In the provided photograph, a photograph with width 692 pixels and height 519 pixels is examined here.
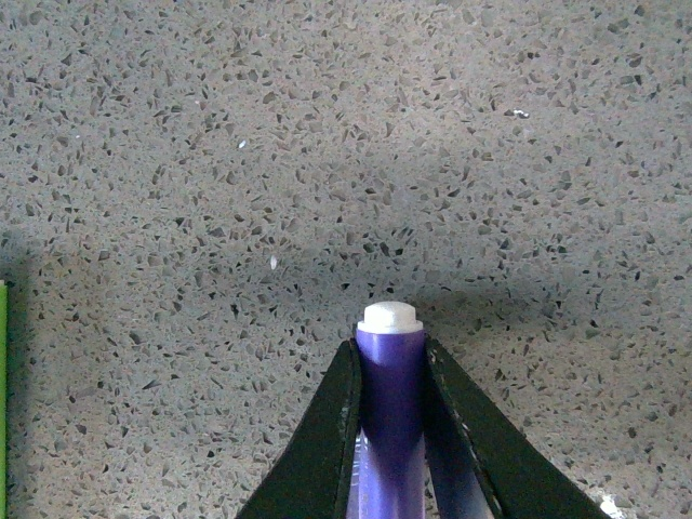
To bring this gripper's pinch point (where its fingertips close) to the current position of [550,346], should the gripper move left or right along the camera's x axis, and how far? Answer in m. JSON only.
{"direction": "right", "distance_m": 0.041}

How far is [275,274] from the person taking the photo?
108mm

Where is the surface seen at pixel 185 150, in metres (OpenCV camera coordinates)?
(-0.041, -0.029, 0.110)

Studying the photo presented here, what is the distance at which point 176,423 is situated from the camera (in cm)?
11.0

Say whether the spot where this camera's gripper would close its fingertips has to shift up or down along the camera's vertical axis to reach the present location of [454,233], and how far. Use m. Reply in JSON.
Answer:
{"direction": "up", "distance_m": 0.029}

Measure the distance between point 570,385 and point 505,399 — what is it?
0.016 metres

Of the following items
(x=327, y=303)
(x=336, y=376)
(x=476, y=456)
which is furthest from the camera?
(x=327, y=303)

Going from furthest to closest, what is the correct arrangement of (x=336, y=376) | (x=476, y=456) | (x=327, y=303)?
1. (x=327, y=303)
2. (x=336, y=376)
3. (x=476, y=456)

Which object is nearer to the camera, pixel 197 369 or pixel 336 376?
pixel 336 376

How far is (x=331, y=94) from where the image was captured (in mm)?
108

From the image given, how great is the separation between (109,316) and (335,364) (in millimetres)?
62

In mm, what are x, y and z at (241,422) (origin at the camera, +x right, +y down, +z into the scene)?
(-26, 40, 109)

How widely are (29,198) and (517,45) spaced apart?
0.429 ft

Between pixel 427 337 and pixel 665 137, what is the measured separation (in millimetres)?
76

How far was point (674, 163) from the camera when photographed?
103 mm

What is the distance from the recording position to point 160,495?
0.110 m

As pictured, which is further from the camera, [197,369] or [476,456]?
[197,369]

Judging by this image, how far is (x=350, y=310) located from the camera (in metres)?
0.107

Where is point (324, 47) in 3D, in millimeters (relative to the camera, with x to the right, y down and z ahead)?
(-5, -55, 108)

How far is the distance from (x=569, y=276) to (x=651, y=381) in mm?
32

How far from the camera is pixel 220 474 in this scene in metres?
0.109

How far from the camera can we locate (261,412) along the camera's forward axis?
0.108m

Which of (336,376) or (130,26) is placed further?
(130,26)

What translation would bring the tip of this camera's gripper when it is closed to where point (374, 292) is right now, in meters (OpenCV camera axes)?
(-0.002, -0.015, 0.005)

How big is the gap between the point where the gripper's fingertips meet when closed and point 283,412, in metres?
0.030

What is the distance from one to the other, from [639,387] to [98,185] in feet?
0.476

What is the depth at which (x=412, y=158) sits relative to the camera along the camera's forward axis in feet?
0.349
